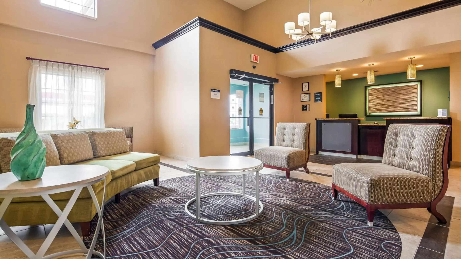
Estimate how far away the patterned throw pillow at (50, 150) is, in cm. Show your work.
Endpoints: (46, 133), (53, 165)
Actual size ≈ 34.1 cm
Apparent size = √((53 − 46)² + (165 − 133)²) = 33 px
Focal length ≈ 220 px
Depth = focal length × actual size ÷ apparent size = 220 × 34.1 ÷ 33 = 227.3 cm
